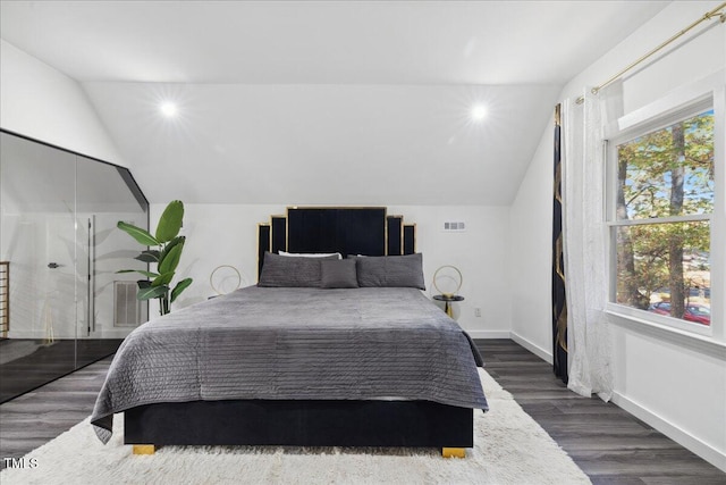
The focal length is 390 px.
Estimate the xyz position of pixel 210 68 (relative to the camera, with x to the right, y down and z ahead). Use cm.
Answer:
(-130, -147, 333)

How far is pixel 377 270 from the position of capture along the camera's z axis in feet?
13.4

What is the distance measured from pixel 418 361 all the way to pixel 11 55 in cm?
366

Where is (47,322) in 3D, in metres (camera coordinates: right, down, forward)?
(-2.59, 0.65, 3.21)

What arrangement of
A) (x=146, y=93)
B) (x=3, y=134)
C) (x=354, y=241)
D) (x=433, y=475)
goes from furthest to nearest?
(x=354, y=241) → (x=146, y=93) → (x=3, y=134) → (x=433, y=475)

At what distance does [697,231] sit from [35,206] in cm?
461

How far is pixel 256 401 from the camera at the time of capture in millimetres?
2068

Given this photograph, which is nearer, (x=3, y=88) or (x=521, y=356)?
(x=3, y=88)

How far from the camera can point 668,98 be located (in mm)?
2369

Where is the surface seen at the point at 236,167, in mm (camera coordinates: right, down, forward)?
(-1420, -841, 4402)

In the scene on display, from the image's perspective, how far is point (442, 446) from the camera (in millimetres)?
2051

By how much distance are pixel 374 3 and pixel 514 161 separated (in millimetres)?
2587

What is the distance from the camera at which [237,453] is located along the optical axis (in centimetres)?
209

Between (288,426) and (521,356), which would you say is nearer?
(288,426)

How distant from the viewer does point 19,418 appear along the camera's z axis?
2.53m

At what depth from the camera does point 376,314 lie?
2.44 metres

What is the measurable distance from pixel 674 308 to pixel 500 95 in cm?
234

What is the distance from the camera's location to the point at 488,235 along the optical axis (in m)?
4.81

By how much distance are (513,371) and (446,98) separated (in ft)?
8.58

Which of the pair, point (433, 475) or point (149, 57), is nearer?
point (433, 475)

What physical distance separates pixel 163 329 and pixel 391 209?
3.16 meters

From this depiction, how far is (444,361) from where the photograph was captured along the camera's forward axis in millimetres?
2025

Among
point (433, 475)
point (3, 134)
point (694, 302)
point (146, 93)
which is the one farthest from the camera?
point (146, 93)
